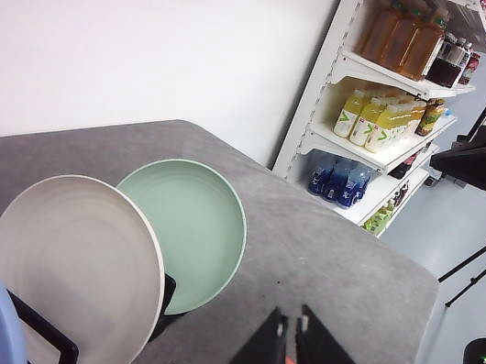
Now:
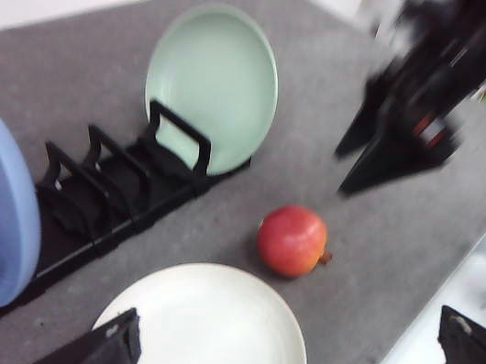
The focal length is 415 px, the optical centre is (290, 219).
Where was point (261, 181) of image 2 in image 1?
[214, 318]
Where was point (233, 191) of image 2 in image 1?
[187, 331]
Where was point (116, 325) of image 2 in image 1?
on the gripper
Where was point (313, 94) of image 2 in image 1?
[247, 230]
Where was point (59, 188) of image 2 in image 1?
out of view
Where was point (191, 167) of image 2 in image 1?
hidden
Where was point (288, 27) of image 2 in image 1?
[214, 166]
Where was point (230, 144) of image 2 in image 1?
[190, 282]
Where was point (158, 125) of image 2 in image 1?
hidden
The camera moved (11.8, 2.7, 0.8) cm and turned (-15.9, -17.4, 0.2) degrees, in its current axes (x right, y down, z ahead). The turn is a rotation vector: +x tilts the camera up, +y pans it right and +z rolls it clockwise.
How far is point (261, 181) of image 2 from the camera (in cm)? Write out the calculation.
Match in image 1: (214, 318)
Lens distortion: small
Without the rotation = (214, 318) rotated by (15.9, 17.4, -0.2) degrees = (342, 200)
Parallax in x = 342 - 261 = 81 px
Pixels from centre = 342 - 290 = 52 px
Depth = (focal length * move right - pixels from centre * move ahead) / parallax = (415 * 11.8 - 52 * 0.8) / 81 = (4897 - 41.6) / 81 = 4855.4 / 81 = 59.9 cm
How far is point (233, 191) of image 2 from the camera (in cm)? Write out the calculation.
Match in image 1: (187, 331)
Lens distortion: small
Without the rotation = (187, 331) rotated by (15.9, 17.4, -0.2) degrees = (317, 211)
Parallax in x = 317 - 233 = 84 px
Pixels from centre = 317 - 290 = 27 px
Depth = (focal length * move right - pixels from centre * move ahead) / parallax = (415 * 11.8 - 27 * 0.8) / 84 = (4897 - 21.6) / 84 = 4875.4 / 84 = 58.0 cm
